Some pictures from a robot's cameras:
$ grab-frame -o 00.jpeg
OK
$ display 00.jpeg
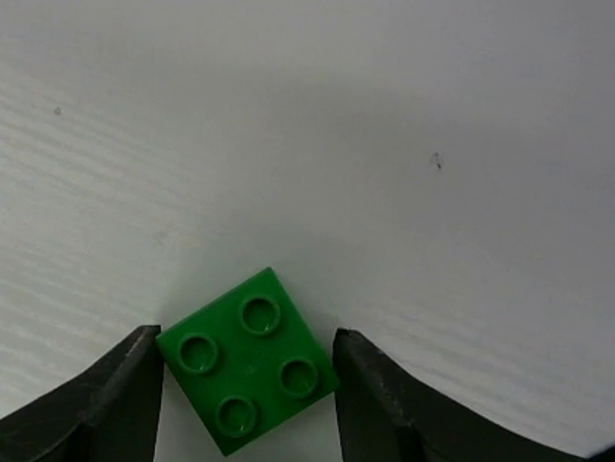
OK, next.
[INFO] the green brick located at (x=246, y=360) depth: 13.6 centimeters
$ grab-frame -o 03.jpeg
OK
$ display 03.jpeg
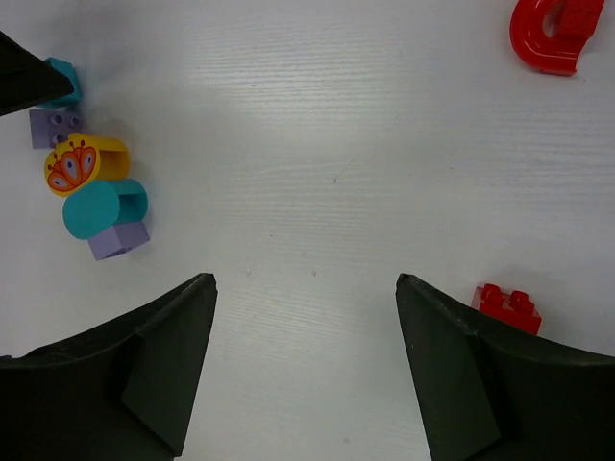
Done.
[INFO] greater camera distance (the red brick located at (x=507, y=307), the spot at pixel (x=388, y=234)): The spot at pixel (x=388, y=234)
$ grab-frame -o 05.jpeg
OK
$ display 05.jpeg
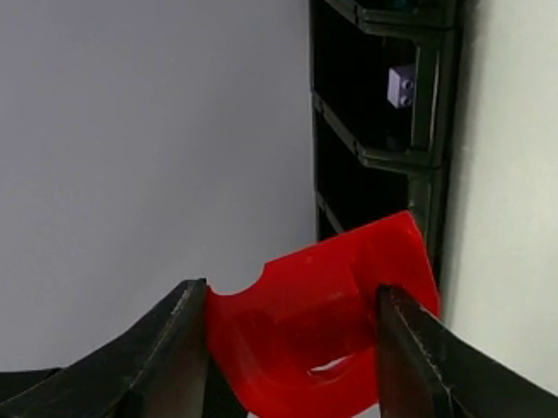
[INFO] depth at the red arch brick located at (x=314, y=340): 14.2 centimeters
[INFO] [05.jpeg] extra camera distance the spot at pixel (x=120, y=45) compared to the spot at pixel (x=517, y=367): 26.6 centimeters
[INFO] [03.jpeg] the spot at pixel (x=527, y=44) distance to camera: 20.3 centimeters
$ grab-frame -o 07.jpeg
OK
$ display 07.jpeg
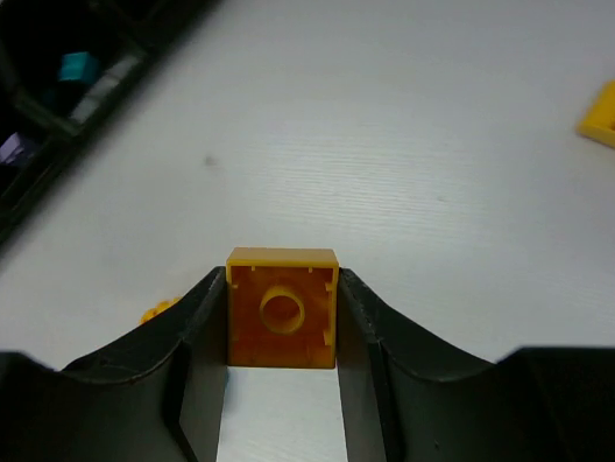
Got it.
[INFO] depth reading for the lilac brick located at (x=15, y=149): 47.7 centimeters
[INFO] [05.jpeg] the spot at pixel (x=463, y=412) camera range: 7.7 centimeters
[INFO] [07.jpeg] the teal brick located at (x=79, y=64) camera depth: 47.0 centimeters
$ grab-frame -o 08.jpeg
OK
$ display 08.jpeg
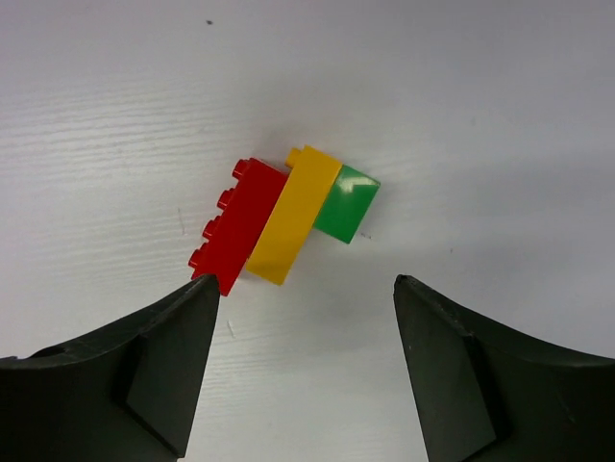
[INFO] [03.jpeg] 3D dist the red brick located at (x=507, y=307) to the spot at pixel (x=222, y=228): 20.1 centimeters
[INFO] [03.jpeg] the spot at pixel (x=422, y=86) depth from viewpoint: 23.3 centimeters
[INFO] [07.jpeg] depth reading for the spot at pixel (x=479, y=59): 31.8 centimeters
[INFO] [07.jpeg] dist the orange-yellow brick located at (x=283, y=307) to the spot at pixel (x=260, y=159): 26.4 centimeters
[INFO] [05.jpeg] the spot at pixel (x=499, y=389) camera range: 8.5 centimeters
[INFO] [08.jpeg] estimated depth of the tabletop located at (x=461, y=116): 19.3 centimeters
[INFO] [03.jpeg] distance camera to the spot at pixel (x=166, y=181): 30.5 centimeters
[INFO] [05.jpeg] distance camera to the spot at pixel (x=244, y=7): 85.4 centimeters
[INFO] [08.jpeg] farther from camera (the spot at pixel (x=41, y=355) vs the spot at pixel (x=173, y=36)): The spot at pixel (x=173, y=36)
